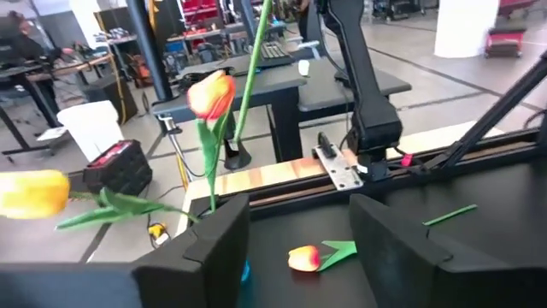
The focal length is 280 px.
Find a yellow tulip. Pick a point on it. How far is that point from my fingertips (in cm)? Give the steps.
Where the fingertips would meet: pixel (301, 205), depth ≈ 11.0 cm
Yellow tulip: pixel (35, 191), depth ≈ 19.2 cm
Ahead = object depth − fingertip depth = 19.2 − 11.0 = 8.2 cm
Right of the fingertips ≈ -17.9 cm
Down from the fingertips ≈ 0.5 cm
Total distance = √(ahead² + right² + down²) = √(8.2² + (-17.9)² + 0.5²) = 19.7 cm
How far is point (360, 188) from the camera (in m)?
0.533
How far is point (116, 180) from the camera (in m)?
1.972
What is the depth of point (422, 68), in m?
3.815
